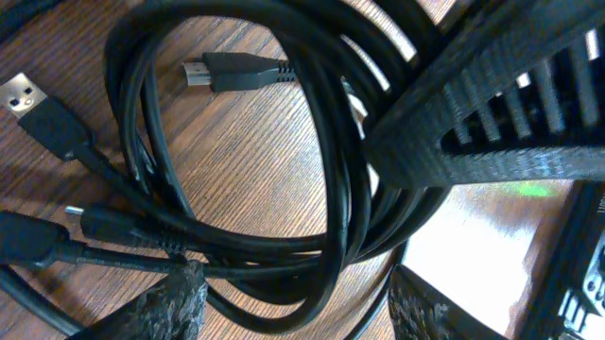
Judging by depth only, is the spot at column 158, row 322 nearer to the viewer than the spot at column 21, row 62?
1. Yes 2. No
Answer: 1.
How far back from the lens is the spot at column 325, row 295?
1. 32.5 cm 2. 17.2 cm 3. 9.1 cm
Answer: 3.
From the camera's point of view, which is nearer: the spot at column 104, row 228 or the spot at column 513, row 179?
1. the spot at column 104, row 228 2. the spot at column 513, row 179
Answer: 2.
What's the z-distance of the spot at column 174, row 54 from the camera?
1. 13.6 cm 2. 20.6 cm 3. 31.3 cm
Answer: 1.
